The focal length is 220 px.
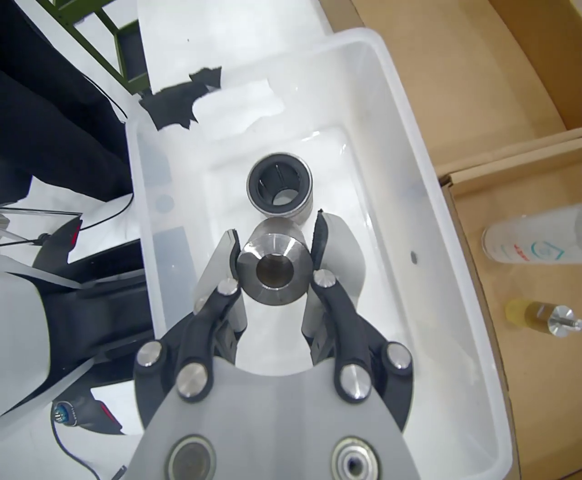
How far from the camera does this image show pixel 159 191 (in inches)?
6.61

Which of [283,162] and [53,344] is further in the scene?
[53,344]

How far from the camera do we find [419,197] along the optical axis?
0.133 metres

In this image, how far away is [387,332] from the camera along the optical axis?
0.203 meters

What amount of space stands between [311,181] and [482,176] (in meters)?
0.123

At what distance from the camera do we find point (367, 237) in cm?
21.5

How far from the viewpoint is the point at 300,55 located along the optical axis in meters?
0.153

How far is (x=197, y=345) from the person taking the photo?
0.217 ft

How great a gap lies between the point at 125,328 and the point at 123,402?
167mm

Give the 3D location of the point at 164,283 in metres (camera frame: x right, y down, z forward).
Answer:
(-0.080, 0.036, 0.148)

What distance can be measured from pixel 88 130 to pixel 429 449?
896 millimetres

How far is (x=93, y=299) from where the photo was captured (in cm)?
52.9

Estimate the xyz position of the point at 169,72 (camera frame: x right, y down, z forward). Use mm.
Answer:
(-150, -214, 283)

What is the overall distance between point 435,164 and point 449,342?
0.541 feet

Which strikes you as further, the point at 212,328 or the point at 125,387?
the point at 125,387

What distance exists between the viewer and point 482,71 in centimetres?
21.2

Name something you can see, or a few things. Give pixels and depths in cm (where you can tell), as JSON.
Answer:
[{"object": "clear plastic bin", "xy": [400, 118]}, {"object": "black-lined metal bearing", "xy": [280, 188], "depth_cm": 20.7}]

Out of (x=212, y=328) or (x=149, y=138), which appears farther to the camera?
(x=149, y=138)
